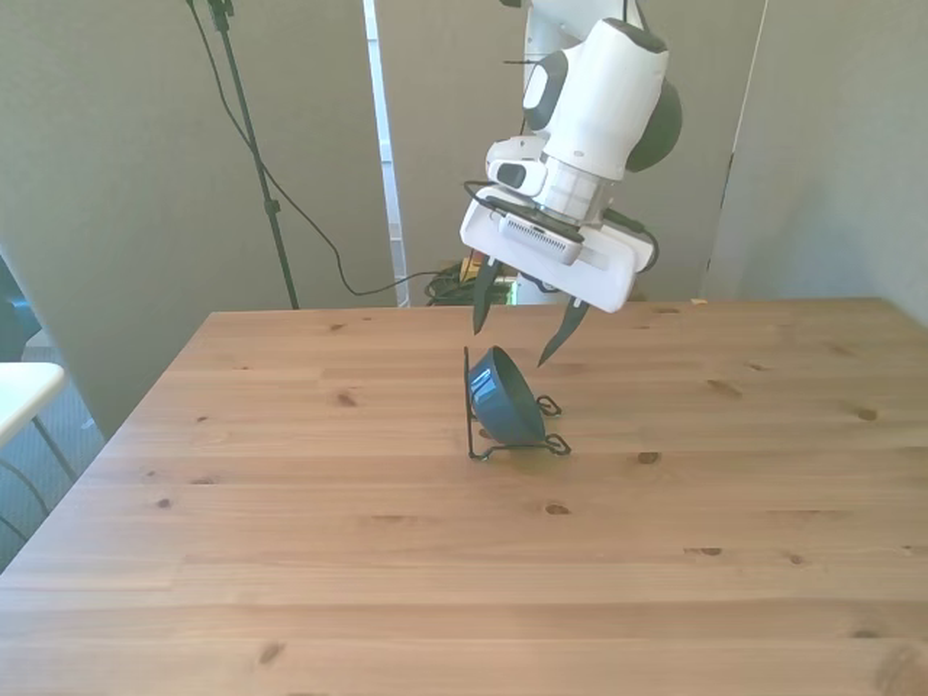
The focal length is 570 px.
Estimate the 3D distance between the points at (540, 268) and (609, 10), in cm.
34.8
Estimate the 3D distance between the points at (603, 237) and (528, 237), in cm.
8.1
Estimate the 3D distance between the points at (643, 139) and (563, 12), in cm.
22.7
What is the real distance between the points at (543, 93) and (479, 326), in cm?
26.3
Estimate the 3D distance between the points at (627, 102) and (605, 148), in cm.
4.3
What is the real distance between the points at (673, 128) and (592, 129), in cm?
14.9
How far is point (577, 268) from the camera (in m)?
0.600
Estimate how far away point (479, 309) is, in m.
0.672
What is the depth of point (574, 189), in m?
0.553
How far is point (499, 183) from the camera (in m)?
0.594
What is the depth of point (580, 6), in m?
0.703
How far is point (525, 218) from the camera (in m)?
0.611
